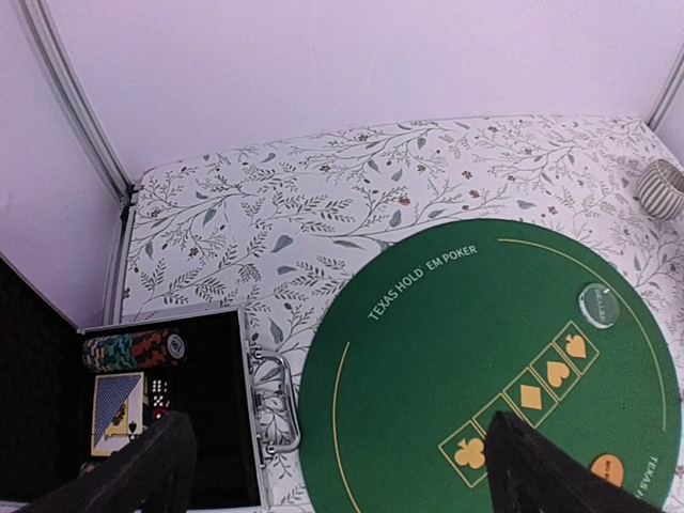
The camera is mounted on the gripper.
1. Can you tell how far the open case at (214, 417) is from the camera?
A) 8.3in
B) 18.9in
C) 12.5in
C)
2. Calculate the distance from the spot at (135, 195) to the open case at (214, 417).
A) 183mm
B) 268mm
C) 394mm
C)
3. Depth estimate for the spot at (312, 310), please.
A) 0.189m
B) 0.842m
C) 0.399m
C)
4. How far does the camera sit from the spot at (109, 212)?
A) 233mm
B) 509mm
B)
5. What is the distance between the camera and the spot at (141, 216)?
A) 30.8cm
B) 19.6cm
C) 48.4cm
C)
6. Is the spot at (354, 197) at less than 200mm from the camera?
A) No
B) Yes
A)
